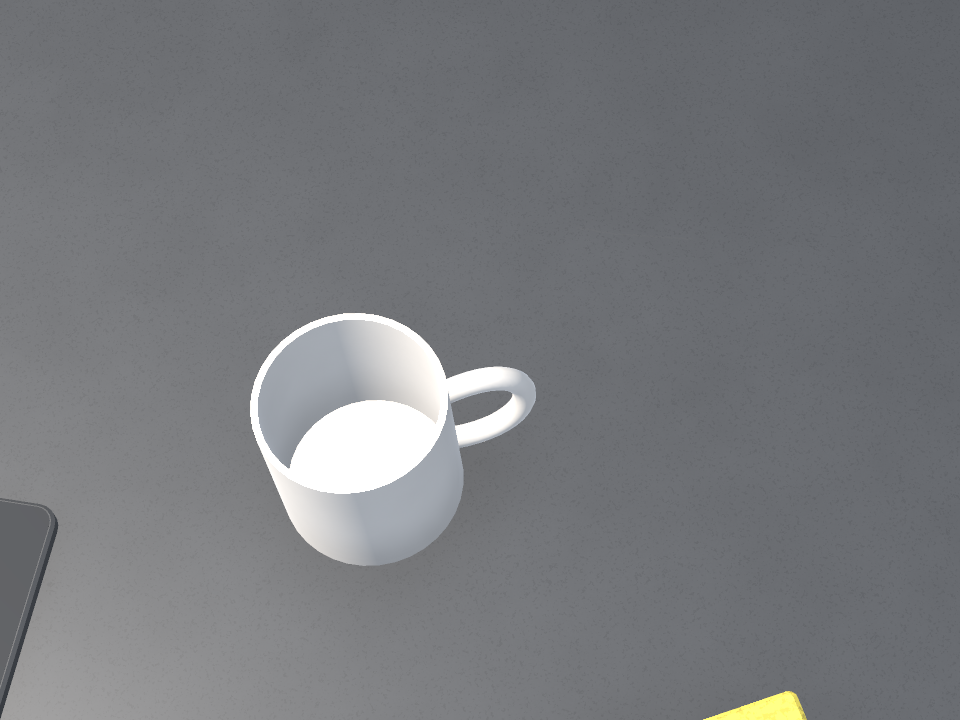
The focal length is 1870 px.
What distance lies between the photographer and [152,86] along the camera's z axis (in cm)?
93.3

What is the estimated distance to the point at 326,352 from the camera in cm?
79.4

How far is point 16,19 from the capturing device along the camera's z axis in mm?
957

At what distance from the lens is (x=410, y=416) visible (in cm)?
83.8

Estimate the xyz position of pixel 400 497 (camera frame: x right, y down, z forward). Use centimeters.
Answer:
(-3.2, 5.6, 75.6)

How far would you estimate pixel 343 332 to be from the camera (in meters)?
0.783

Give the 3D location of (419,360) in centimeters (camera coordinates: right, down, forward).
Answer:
(-2.5, 0.0, 78.2)

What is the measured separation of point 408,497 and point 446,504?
0.044m

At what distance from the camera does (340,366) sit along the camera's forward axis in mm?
809

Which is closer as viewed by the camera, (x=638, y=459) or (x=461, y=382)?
(x=461, y=382)

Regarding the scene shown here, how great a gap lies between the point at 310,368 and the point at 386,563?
0.091 metres

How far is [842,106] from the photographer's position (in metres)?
0.900

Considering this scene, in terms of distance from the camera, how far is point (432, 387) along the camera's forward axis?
794 mm

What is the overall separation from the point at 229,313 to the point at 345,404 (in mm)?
77

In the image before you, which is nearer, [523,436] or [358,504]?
[358,504]

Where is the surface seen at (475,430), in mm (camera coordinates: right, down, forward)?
(-2, 31, 811)

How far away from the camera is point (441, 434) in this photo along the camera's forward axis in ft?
2.461

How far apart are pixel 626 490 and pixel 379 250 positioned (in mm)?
168

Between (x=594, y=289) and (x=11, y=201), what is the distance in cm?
28.7

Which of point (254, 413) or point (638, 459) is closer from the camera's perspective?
point (254, 413)

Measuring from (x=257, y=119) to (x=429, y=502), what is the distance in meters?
0.243
